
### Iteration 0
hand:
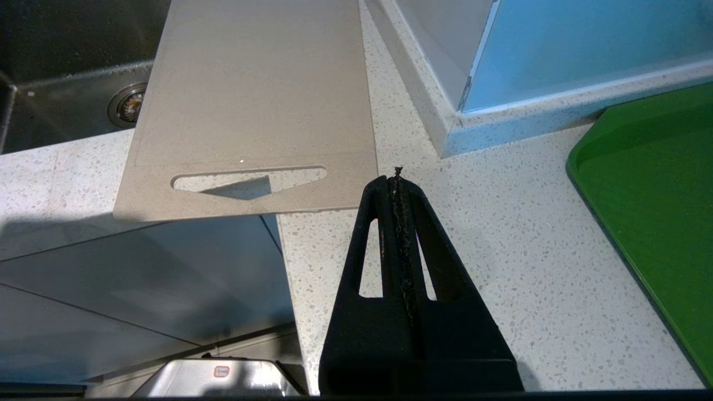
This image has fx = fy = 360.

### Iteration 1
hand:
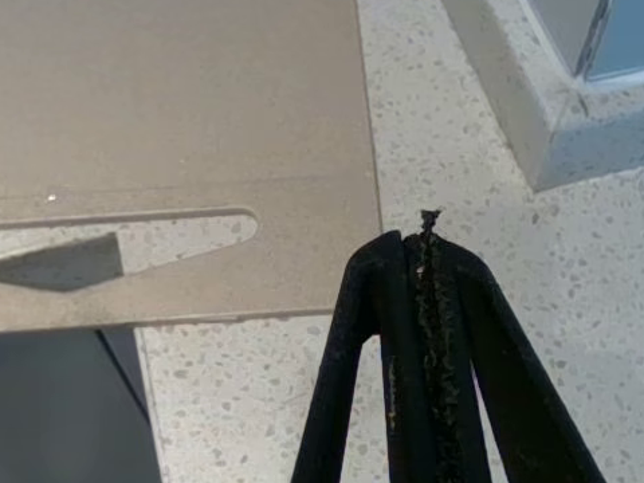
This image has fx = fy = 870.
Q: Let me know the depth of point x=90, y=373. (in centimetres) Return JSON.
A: {"value_cm": 41.3}
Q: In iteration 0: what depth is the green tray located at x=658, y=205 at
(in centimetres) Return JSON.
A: {"value_cm": 32.8}
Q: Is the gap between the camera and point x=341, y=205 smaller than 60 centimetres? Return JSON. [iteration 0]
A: {"value": true}
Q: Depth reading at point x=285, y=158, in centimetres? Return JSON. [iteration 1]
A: {"value_cm": 35.4}
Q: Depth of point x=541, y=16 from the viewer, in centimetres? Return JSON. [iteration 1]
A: {"value_cm": 33.7}
